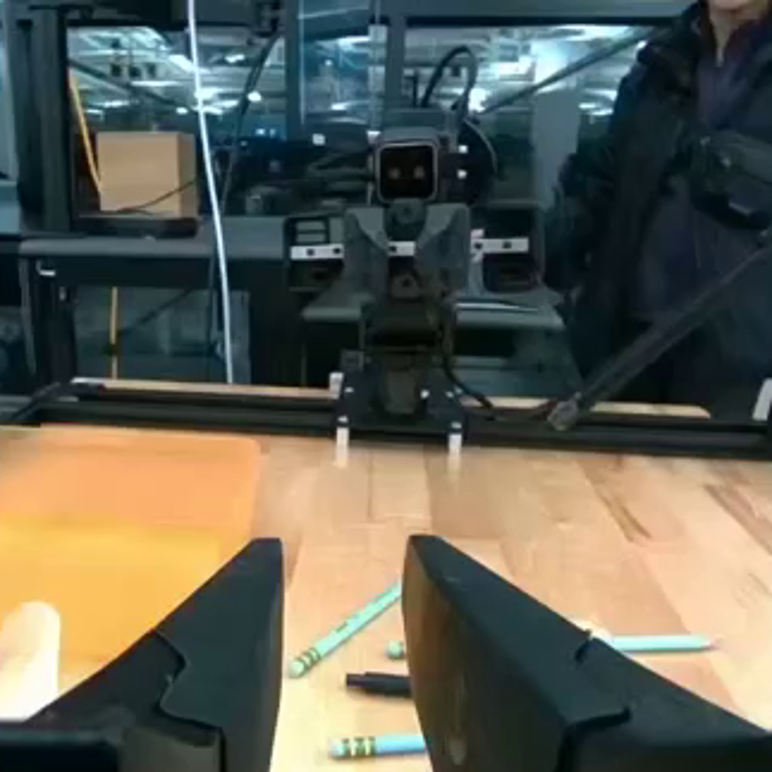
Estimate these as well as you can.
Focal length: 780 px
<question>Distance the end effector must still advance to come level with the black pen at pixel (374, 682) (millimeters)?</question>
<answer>The approach-axis offset between the TCP and the black pen at pixel (374, 682) is 232 millimeters.</answer>
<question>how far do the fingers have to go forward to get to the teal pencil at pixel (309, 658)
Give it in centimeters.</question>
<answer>The approach-axis offset between the TCP and the teal pencil at pixel (309, 658) is 25.6 centimeters.</answer>
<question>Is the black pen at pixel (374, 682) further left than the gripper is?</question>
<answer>no</answer>
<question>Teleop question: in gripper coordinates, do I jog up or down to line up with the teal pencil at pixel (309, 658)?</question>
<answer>In the gripper's own frame, the vertical direction toward the teal pencil at pixel (309, 658) is down.</answer>
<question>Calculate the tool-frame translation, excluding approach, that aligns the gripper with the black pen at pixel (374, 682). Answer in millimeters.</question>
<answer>To center the black pen at pixel (374, 682) on the tool axis, the gripper moves 38 millimeters right and 196 millimeters down.</answer>
